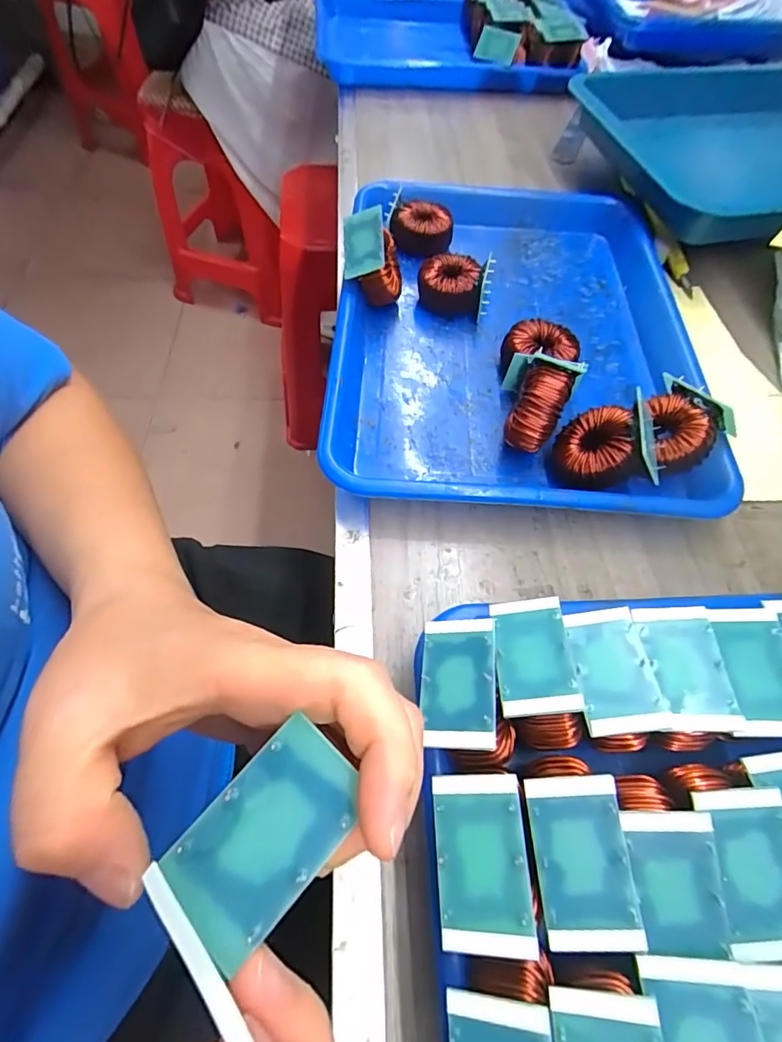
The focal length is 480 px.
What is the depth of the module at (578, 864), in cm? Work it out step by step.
Edges: (570, 776), (599, 952)
Physical span ≈ 6.0 cm
Span in pixels = √((599 − 570)² + (952 − 776)²) = 178 px
Depth = focal length × physical span ÷ span in pixels = 480 × 6.0 ÷ 178 = 16.2 cm
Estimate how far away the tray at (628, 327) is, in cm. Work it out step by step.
Edges: (316, 456), (734, 456)
Physical span ≈ 30.6 cm
Span in pixels = 734 − 316 = 418 px
Depth = focal length × physical span ÷ span in pixels = 480 × 30.6 ÷ 418 = 35.1 cm
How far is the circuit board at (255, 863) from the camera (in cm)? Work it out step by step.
Edges: (347, 759), (190, 931)
Physical span ≈ 5.8 cm
Span in pixels = √((347 − 190)² + (931 − 759)²) = 233 px
Depth = focal length × physical span ÷ span in pixels = 480 × 5.8 ÷ 233 = 11.9 cm
